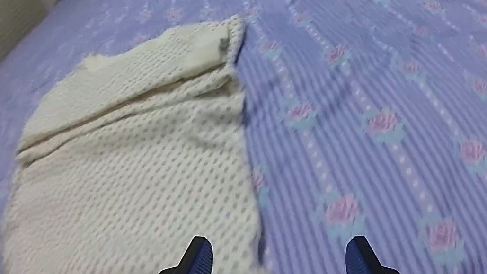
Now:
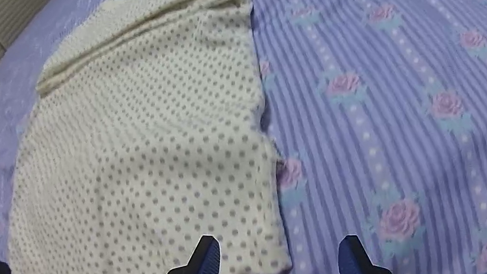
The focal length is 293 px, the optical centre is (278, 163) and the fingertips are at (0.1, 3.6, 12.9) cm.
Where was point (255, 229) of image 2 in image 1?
out of view
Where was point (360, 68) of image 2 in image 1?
[358, 191]
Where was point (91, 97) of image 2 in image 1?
[75, 183]
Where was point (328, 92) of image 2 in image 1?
[326, 221]
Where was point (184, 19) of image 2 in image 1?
[171, 109]
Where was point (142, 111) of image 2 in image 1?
[131, 214]
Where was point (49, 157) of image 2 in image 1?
[35, 240]
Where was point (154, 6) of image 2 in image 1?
[138, 84]
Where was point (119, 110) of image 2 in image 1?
[105, 206]
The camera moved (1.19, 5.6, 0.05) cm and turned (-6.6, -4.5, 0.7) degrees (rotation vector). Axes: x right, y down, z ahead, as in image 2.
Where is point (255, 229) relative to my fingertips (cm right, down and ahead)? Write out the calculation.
Same point in image 1: out of view, so can't triangulate
Depth ≈ 14.5 cm
Right of the camera = (x - centre x) × depth / focal length = (255 - 278) × 14.5 / 293 = -1.1 cm
Down from the camera = (y - centre y) × depth / focal length = (229 - 163) × 14.5 / 293 = 3.3 cm
From the fingertips = (right, down, depth) - fingertips = (-1.1, 3.3, 14.5) - (0.1, 3.6, 12.9) = (-1.2, -0.3, 1.6) cm
Between the fingers? no
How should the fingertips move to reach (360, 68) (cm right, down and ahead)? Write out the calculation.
Same point in image 1: (358, 191)
Lens distortion: too large to triangulate
Depth ≈ 17.0 cm
Right of the camera ≈ 5.1 cm
Down from the camera ≈ -5.9 cm
From the fingertips = (right, down, depth) - fingertips = (5.1, -5.9, 17.0) - (0.1, 3.6, 12.9) = (5.0, -9.5, 4.1) cm
Between the fingers? no
